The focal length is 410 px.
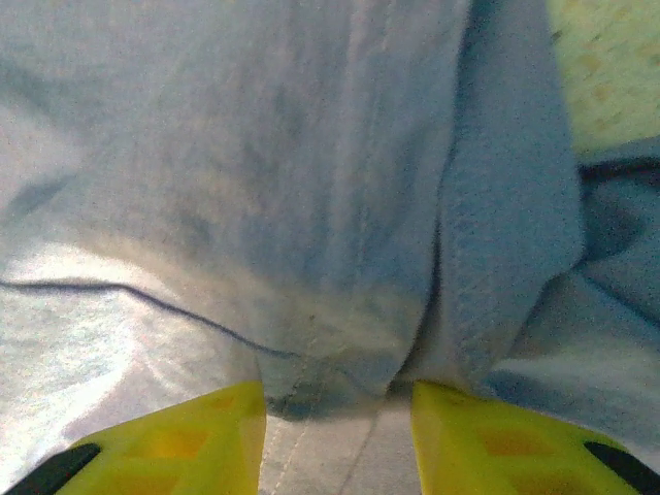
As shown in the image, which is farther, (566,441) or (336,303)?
(336,303)

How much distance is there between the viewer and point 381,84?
0.083m

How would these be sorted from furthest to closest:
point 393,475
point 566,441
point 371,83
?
point 393,475 → point 371,83 → point 566,441

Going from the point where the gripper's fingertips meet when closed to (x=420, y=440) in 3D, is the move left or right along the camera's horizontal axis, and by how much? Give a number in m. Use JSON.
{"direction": "right", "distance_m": 0.018}

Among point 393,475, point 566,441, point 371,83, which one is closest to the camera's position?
point 566,441

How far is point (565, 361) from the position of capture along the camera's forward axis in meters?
0.082

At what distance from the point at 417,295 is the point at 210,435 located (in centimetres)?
4.6

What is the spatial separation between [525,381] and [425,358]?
0.070 feet

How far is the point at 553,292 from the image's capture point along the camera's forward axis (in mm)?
80

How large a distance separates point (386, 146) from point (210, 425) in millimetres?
62

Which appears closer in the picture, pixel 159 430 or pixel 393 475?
pixel 159 430

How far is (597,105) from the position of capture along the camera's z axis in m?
0.081

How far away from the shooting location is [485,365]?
0.082 m

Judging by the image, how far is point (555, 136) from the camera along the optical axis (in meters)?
0.077

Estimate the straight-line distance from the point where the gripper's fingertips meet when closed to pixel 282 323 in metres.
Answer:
0.022

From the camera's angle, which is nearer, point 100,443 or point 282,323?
point 100,443

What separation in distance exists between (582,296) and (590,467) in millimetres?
32

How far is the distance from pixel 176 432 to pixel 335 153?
6.2 centimetres

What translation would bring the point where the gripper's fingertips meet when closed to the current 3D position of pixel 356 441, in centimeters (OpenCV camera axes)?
(0.5, 1.6, 1.4)

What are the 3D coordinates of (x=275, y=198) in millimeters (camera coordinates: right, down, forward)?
(-12, -12, 90)

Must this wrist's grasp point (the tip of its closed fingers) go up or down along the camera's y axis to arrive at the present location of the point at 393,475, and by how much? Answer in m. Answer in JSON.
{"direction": "down", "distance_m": 0.026}

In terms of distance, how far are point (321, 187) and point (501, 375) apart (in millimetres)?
56

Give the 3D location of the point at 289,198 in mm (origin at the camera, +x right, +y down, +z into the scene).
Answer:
(-9, -12, 90)

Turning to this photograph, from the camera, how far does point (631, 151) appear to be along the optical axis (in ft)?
0.255

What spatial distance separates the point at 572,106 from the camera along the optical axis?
3.23 inches

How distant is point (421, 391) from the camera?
0.277 feet

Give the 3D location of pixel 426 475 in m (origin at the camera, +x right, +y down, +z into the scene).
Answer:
(0.019, 0.045, 0.081)
